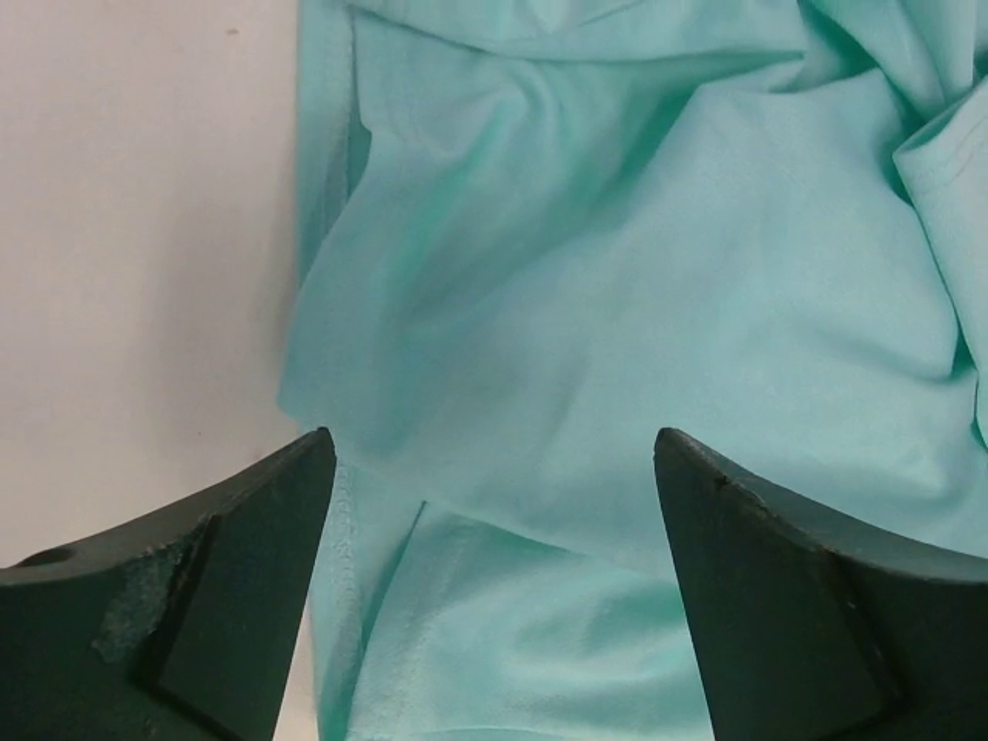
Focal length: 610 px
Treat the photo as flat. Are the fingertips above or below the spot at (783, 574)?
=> above
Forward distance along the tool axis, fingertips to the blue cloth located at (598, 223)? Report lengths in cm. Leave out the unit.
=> 7.3
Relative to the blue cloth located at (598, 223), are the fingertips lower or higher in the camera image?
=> lower
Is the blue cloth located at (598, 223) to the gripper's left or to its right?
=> right
